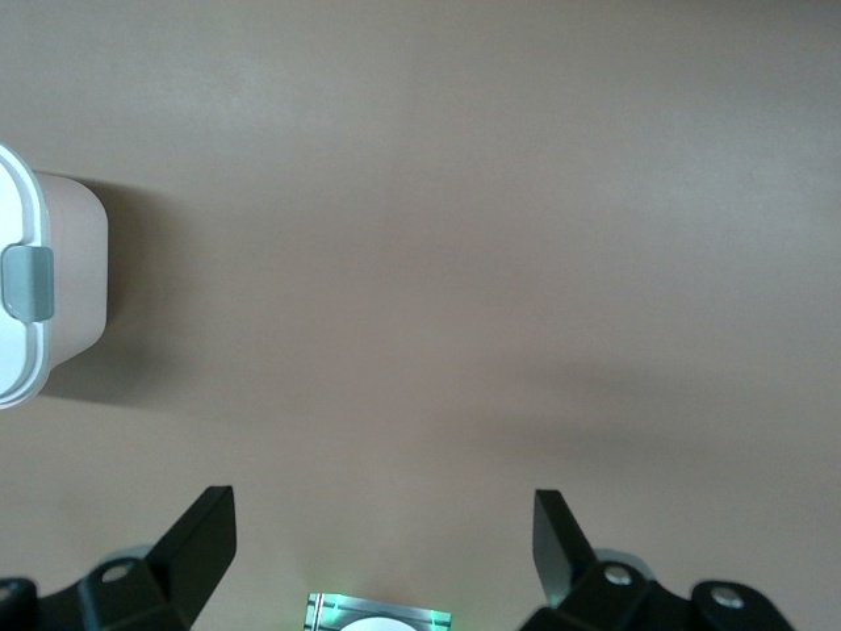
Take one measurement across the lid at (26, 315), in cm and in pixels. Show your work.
Actual size ≈ 20.7 cm
Edge pixels: (26, 166), (26, 397)
Size in pixels = 397 - 166 = 231 px
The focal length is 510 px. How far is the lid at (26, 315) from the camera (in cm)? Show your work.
Depth = focal length · actual size / size in pixels = 510 · 20.7 / 231 = 45.7 cm
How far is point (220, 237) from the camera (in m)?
0.578
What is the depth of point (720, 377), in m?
0.611
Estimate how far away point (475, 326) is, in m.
0.599
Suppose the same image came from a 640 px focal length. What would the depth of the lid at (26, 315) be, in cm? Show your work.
Depth = focal length · actual size / size in pixels = 640 · 20.7 / 231 = 57.4 cm
